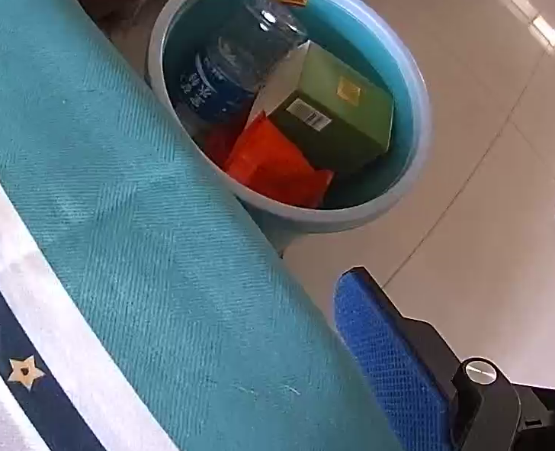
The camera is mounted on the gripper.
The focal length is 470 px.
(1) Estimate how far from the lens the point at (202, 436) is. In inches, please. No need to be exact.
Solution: About 8 in.
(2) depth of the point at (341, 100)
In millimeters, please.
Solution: About 357 mm.
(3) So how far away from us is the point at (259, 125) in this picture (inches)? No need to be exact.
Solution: About 14 in.
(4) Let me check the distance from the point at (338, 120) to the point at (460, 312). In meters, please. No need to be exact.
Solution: About 0.61 m.
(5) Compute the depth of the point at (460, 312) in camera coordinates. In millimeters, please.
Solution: About 826 mm.
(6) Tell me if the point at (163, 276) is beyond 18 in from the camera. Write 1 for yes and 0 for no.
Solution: 0
